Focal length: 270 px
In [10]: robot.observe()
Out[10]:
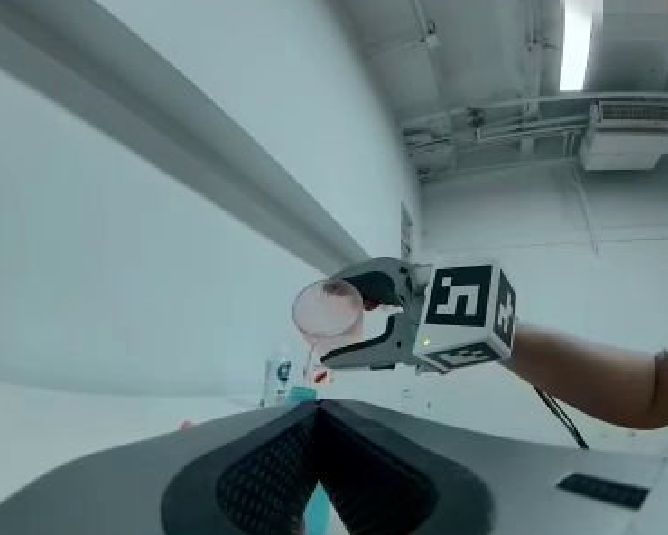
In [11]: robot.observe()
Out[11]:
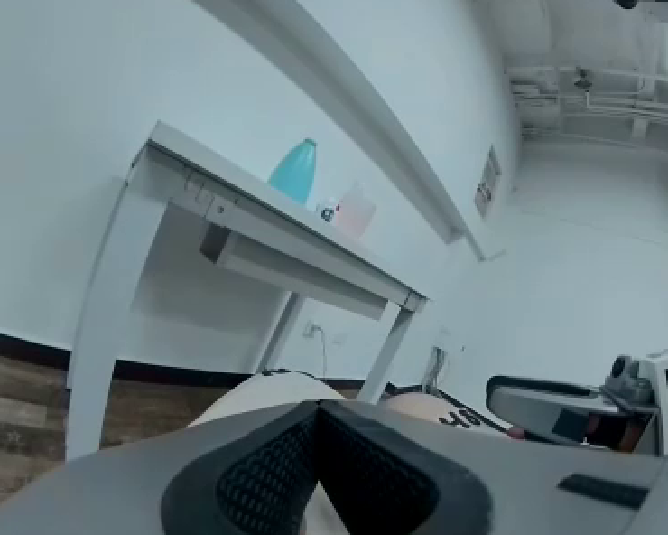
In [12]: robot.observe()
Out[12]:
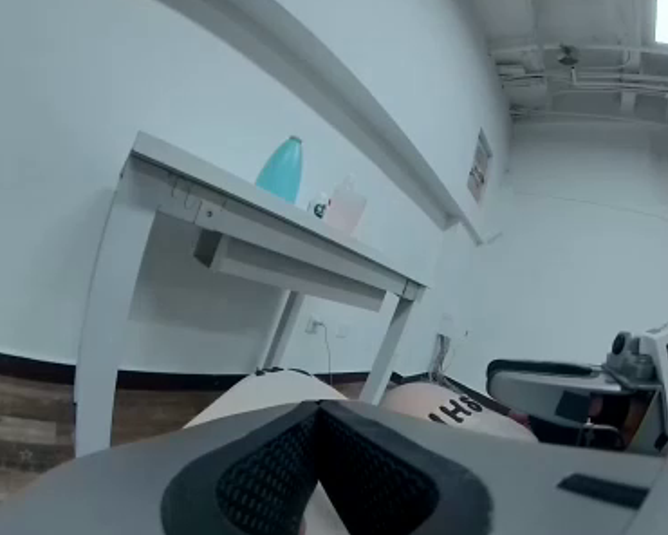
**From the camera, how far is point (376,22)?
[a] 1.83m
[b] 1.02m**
b

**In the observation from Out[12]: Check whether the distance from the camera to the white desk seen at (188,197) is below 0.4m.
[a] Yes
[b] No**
a

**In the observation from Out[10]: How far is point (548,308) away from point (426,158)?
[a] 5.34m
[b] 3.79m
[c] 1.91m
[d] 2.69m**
c

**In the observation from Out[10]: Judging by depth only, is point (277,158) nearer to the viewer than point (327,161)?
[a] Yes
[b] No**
a

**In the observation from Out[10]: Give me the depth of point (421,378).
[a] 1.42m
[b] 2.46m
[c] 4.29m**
b

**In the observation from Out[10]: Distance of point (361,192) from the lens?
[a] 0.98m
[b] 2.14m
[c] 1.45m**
c

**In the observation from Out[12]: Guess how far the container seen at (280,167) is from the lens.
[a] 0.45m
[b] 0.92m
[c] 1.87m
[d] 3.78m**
a

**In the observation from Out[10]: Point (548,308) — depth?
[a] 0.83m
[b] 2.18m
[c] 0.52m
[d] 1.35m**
b

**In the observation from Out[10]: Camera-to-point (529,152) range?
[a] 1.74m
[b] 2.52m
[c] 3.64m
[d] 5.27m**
b

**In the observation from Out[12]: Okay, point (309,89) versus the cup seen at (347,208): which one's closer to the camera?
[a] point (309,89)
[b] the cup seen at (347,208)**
b

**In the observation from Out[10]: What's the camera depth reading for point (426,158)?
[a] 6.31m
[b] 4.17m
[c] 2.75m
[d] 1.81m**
c

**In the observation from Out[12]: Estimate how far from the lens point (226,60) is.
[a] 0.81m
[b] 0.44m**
a

